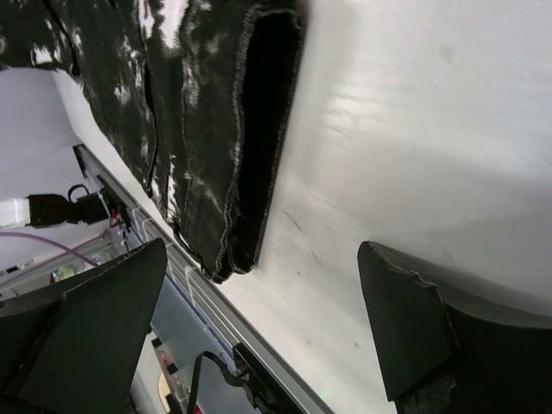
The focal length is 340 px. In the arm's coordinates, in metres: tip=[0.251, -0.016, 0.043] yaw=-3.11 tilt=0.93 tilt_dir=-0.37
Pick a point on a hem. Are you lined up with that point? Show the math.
Hem: pixel (259, 129)
Spot straight below the gripper: (321, 220)
Error right in the picture ≈ -0.035 m
Error up in the picture ≈ 0.039 m
Picture right, in the arm's axes = (cos(yaw), sin(yaw)) = (cos(-3.11), sin(-3.11)) = (-1.000, -0.032)
Picture up, in the arm's axes = (-sin(yaw), cos(yaw)) = (0.032, -1.000)
Move = error right × picture right + error up × picture up = -0.035 × (-1.000, -0.032) + 0.039 × (0.032, -1.000) = (0.036, -0.038) m
New position = tip + move = (0.251, -0.016) + (0.036, -0.038) = (0.287, -0.054) m
Distance to move = √(0.036² + (-0.038)²) = 0.052 m
Lined up (within 0.02 m)? 0.052 ≥ 0.02, so no
